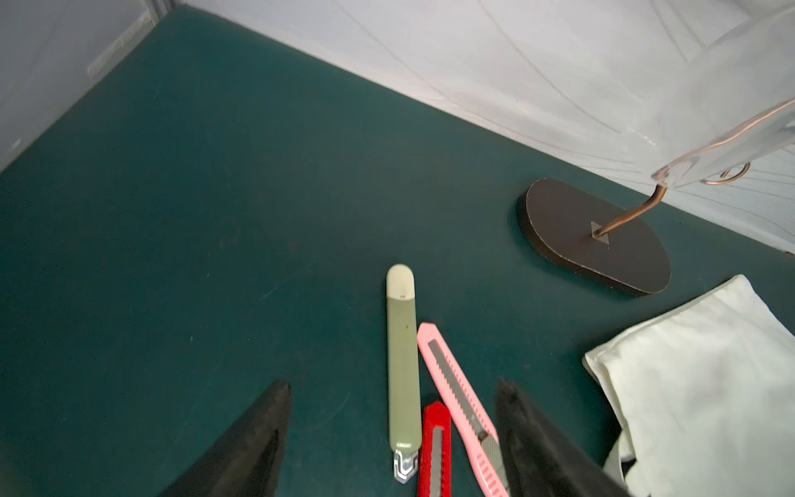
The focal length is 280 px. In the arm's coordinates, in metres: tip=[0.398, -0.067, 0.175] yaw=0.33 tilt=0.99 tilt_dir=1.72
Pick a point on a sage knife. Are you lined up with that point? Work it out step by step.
Sage knife: at (403, 365)
Spot straight below the gripper: (344, 402)
Error right in the picture ≈ 0.048 m
Error up in the picture ≈ 0.026 m
Picture right, in the arm's axes = (cos(yaw), sin(yaw)) = (cos(0.33), sin(0.33)) = (0.946, 0.324)
Picture up, in the arm's axes = (-sin(yaw), cos(yaw)) = (-0.324, 0.946)
Move = error right * picture right + error up * picture up = 0.048 * (0.946, 0.324) + 0.026 * (-0.324, 0.946) = (0.037, 0.040) m
New position = tip + move = (0.398, -0.067) + (0.037, 0.040) = (0.435, -0.027) m
Distance to move = sqrt(0.037^2 + 0.040^2) = 0.054 m
Lined up (within 0.02 m)? 0.054 >= 0.02, so no
